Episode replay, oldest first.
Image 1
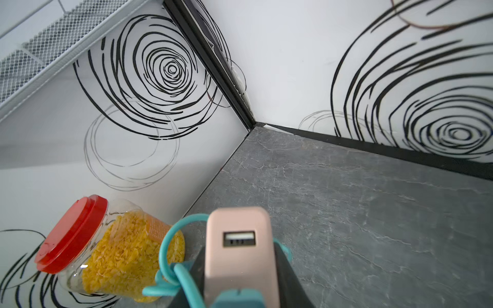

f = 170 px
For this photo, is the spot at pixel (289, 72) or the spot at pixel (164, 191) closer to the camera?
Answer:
The spot at pixel (289, 72).
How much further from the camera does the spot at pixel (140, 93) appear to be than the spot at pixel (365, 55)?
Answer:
Around 15.8 cm.
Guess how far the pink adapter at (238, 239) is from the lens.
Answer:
Around 6.8 cm.
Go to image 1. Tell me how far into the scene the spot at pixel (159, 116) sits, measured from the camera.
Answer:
Around 42.9 cm.
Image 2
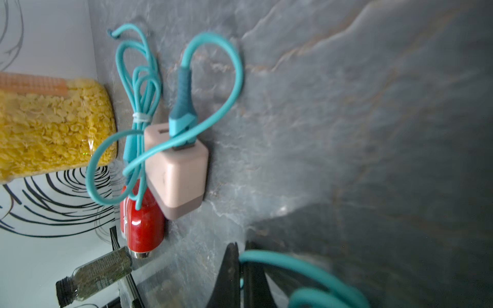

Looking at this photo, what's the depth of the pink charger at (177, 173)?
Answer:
Around 9.4 cm.
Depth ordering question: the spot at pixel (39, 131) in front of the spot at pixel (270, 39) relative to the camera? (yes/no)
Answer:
No.
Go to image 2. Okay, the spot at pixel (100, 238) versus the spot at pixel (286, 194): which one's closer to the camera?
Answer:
The spot at pixel (286, 194).
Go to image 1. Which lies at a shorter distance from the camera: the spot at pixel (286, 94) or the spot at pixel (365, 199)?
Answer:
The spot at pixel (365, 199).
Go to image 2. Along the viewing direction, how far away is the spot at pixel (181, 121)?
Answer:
Around 8.8 cm.
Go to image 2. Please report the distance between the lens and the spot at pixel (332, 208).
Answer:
Around 6.4 cm.
